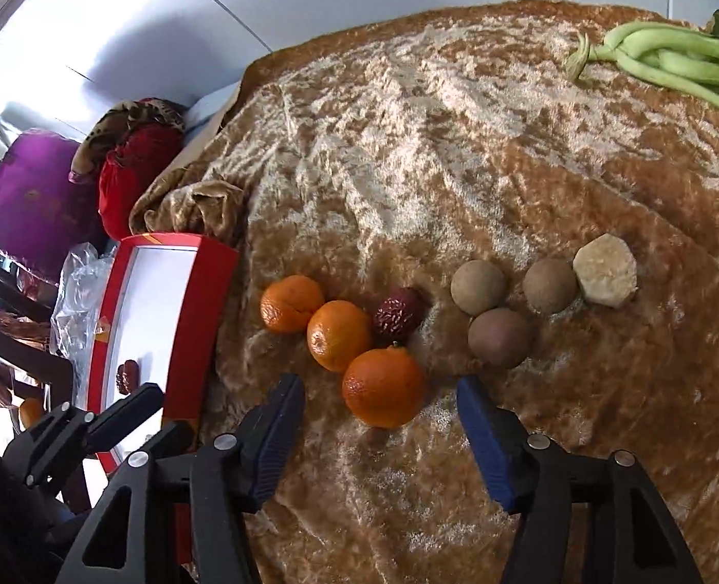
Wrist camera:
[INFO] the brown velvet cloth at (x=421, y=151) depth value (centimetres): 15.2
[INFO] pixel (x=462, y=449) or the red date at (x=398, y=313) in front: pixel (x=462, y=449)
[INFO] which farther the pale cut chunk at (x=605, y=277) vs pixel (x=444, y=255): pixel (x=444, y=255)
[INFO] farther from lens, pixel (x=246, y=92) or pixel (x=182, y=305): pixel (x=246, y=92)
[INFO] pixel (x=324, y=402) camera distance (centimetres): 15.9
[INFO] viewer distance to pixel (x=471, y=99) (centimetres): 14.4
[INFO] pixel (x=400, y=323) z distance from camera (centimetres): 13.7
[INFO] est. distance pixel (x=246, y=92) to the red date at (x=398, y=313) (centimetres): 29.8
